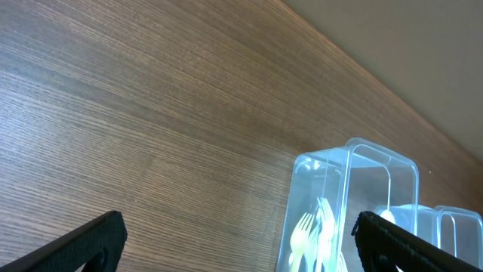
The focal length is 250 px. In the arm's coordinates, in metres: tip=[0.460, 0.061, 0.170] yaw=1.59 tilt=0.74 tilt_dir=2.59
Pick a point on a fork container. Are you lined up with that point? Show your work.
Fork container: at (358, 174)
Spot straight below the gripper: (161, 191)
Error right in the picture ≈ 0.306 m
Error up in the picture ≈ 0.021 m
Picture right, in the arm's axes = (cos(yaw), sin(yaw)) = (cos(1.59), sin(1.59)) = (-0.019, 1.000)
Picture up, in the arm's axes = (-sin(yaw), cos(yaw)) = (-1.000, -0.019)
Move = error right × picture right + error up × picture up = 0.306 × (-0.019, 1.000) + 0.021 × (-1.000, -0.019) = (-0.027, 0.306) m
Target = tip + move = (0.460, 0.061) + (-0.027, 0.306) = (0.433, 0.367) m
Distance to move = √((-0.027)² + 0.306²) = 0.307 m
Lined up (within 0.02 m)? 0.307 ≥ 0.02, so no
